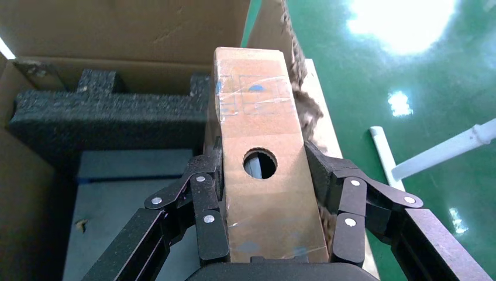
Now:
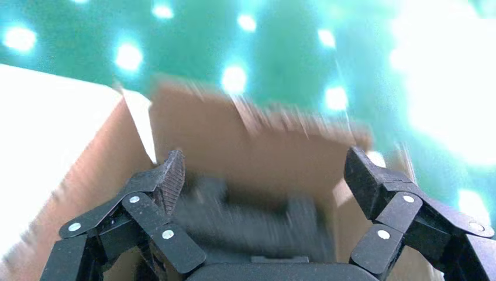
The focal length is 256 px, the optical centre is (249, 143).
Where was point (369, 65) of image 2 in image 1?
out of view
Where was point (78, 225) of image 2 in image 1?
on the gripper
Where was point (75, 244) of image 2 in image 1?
on the gripper
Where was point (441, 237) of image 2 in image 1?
on the gripper
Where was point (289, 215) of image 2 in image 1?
[193, 92]
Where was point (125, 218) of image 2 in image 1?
on the gripper
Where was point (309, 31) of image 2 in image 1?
out of view
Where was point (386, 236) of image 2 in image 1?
on the gripper
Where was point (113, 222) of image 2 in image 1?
on the gripper
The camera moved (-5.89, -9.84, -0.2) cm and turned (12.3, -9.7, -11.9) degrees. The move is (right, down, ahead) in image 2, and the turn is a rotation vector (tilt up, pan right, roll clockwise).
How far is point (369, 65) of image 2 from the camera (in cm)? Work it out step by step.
In image 1: out of view, so can't triangulate
Estimated depth ≈ 60.3 cm
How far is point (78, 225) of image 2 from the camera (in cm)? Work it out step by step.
In image 1: it moves with the camera, so can't triangulate
Estimated depth ≈ 8.8 cm
